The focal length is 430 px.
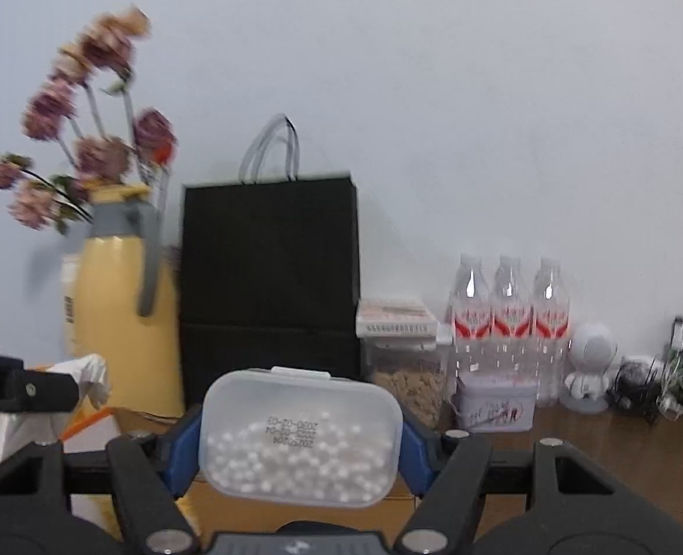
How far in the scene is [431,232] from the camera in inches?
25.57

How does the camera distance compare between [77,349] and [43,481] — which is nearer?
[43,481]

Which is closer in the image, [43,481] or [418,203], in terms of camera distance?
[43,481]

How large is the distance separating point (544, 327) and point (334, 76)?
1.640 feet

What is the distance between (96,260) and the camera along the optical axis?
45.5 centimetres

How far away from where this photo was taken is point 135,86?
69.3cm

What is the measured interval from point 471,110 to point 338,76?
0.22m

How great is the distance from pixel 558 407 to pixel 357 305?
352mm

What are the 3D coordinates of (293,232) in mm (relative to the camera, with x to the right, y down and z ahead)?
(-62, -59, 566)

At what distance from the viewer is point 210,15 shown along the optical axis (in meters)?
0.67

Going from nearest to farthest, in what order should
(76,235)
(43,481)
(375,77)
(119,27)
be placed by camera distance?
(43,481) < (119,27) < (375,77) < (76,235)

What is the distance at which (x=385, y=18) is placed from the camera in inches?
24.85

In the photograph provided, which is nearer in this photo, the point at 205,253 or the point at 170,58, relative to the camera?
the point at 205,253

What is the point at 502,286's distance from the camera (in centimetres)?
62.1

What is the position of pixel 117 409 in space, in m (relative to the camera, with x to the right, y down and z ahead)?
(-0.227, 0.133, 0.387)

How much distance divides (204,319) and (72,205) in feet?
0.90

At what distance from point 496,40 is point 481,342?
48.9 cm

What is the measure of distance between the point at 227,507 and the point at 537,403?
471 millimetres

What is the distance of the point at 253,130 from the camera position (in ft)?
2.20

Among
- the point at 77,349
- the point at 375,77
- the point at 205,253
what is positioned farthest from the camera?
the point at 375,77

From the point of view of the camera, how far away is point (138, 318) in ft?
1.50

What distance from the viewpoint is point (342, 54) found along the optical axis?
64.6 cm

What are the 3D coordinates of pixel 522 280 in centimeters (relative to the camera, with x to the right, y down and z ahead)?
(27.8, 0.1, 62.8)
